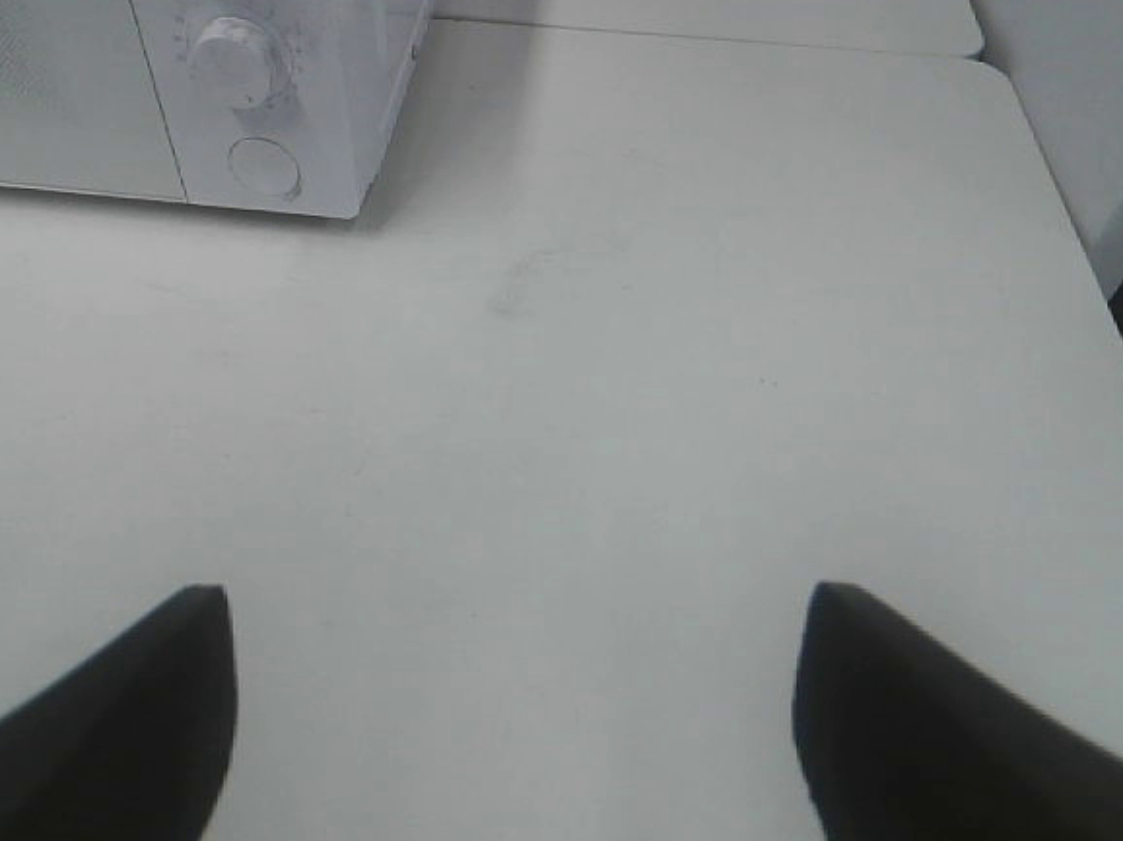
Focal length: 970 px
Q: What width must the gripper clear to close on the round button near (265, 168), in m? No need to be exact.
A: 0.03 m
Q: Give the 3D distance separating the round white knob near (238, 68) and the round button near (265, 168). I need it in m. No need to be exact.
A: 0.07 m
